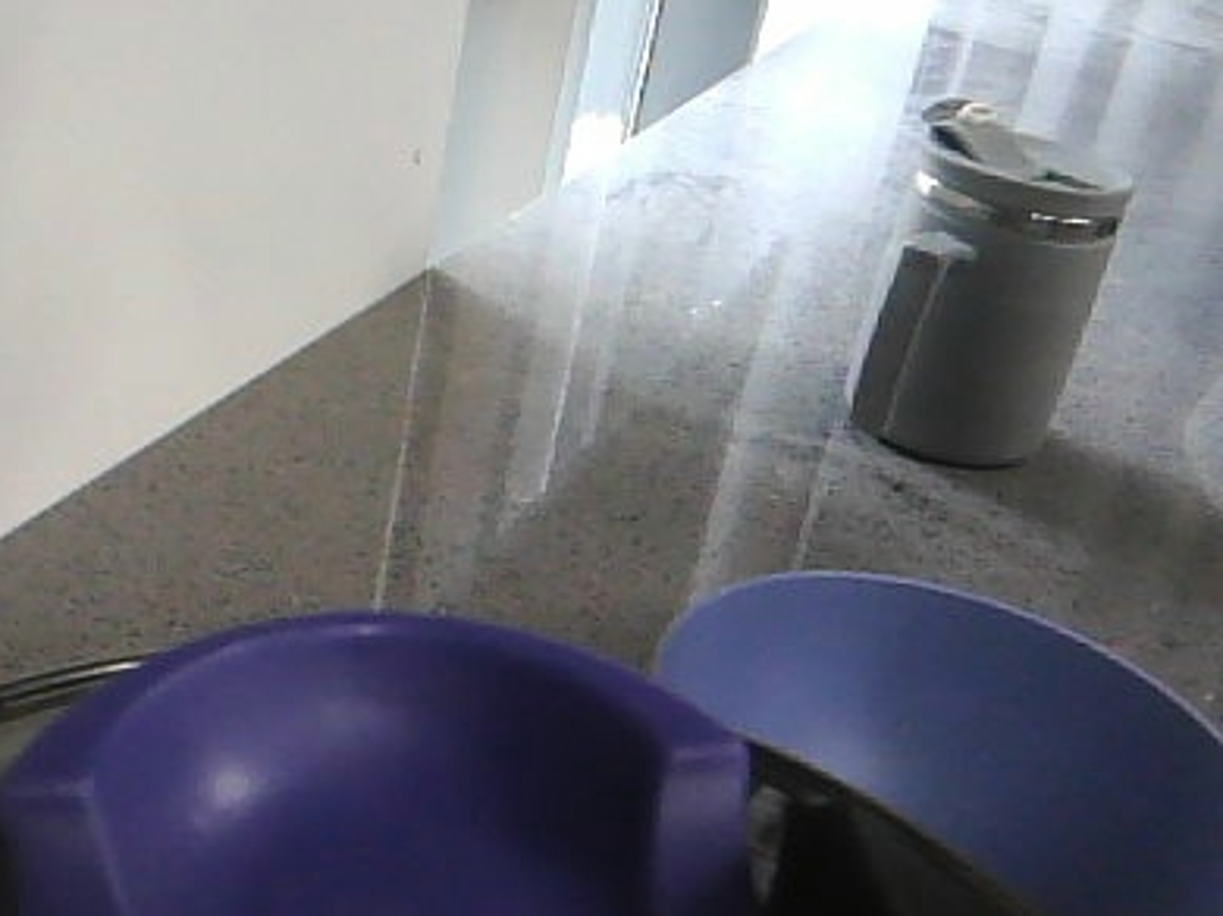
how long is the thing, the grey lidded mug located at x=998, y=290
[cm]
15.0 cm

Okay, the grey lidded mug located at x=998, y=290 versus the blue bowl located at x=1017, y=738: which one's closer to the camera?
the blue bowl

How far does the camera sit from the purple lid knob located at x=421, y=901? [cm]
10.7 cm

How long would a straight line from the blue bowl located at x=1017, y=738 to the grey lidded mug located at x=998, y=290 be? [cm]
25.2 cm

